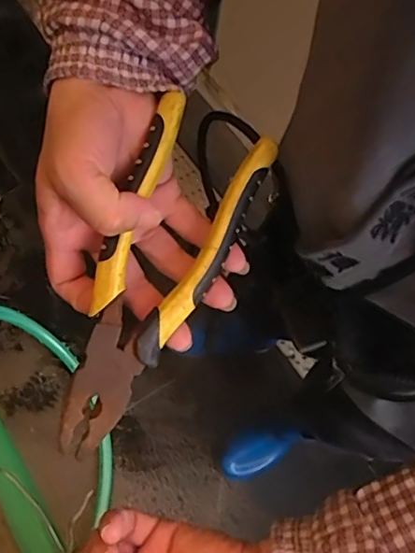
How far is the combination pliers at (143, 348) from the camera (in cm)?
28.1
